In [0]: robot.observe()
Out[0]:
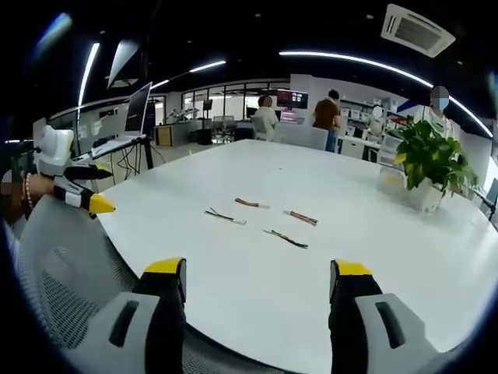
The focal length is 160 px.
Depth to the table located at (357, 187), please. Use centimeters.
roughly 53.2 centimeters
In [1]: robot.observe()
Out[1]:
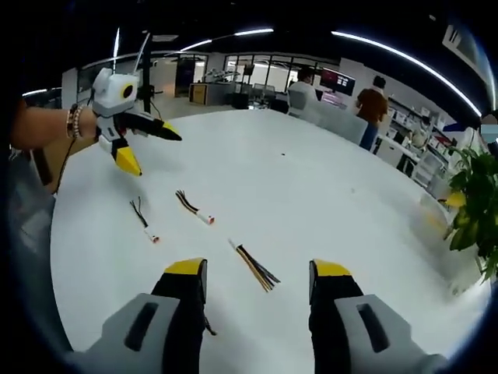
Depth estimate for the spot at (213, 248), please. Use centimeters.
roughly 19.2 centimeters
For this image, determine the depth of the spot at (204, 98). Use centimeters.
roughly 424.5 centimeters
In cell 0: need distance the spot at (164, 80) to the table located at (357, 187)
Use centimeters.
roughly 659.7 centimeters
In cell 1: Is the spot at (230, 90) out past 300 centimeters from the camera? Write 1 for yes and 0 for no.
1
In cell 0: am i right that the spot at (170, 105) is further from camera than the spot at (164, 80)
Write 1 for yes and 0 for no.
1
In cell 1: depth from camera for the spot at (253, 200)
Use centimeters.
roughly 27.7 centimeters
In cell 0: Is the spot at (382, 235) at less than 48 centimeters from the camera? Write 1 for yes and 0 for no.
1
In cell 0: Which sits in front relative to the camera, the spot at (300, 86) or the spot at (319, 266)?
the spot at (319, 266)
